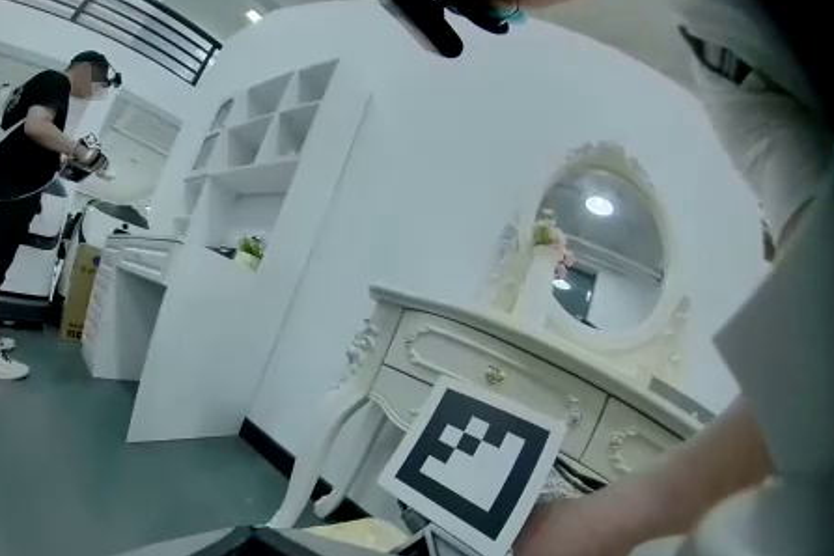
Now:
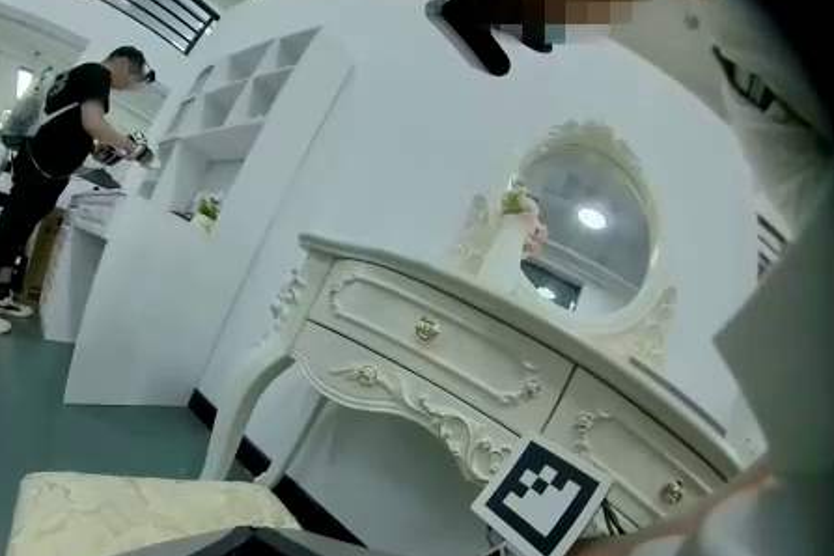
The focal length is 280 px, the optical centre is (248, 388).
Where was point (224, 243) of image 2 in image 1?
[269, 279]
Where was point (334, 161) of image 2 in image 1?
[366, 194]
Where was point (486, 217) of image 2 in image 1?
[517, 246]
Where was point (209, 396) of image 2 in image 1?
[264, 427]
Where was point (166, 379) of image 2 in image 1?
[220, 412]
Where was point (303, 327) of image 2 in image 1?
[379, 371]
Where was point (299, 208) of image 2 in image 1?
[336, 241]
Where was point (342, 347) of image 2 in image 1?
[420, 391]
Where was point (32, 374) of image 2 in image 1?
[89, 414]
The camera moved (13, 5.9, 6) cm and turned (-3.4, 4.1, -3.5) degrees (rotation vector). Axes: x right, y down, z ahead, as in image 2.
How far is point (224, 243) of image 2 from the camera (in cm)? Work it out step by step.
In image 1: (269, 279)
Lens distortion: too large to triangulate
Depth ~ 101.4 cm
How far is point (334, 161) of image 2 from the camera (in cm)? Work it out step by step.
In image 1: (366, 194)
Lens distortion: too large to triangulate
Depth ~ 90.1 cm
